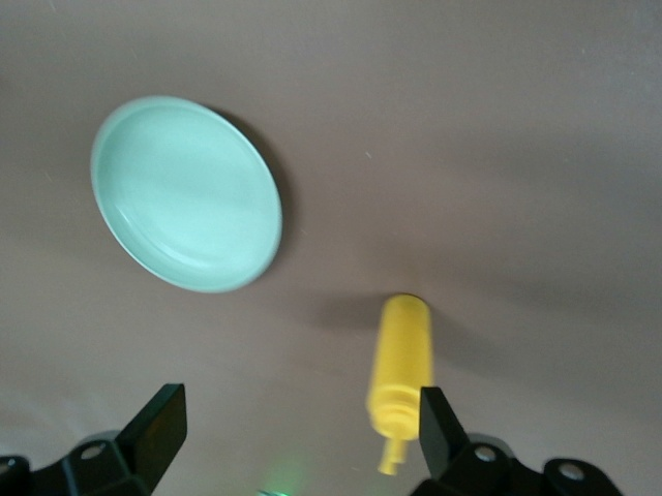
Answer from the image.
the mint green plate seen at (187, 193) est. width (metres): 0.205
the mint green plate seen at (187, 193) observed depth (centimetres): 41.0
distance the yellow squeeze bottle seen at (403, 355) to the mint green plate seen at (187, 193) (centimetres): 26.6
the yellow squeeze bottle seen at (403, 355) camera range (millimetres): 334
